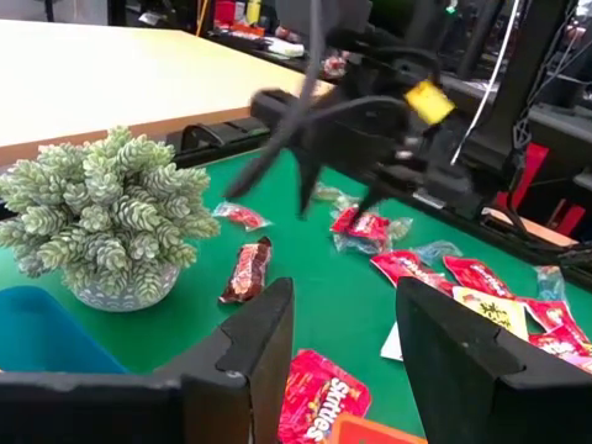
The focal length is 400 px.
Query: If the brown candy bar drifted to the left in the image, would it gain clearance from the red candy packet at (397, 264)?
A: no
B: yes
Result: B: yes
Query: To switch this shot from landscape to portrait, suppose you rotate it a quarter turn to the right, clockwise. Would the red candy packet at (397, 264) then sit above or below the brown candy bar?
A: above
B: below
Result: B: below
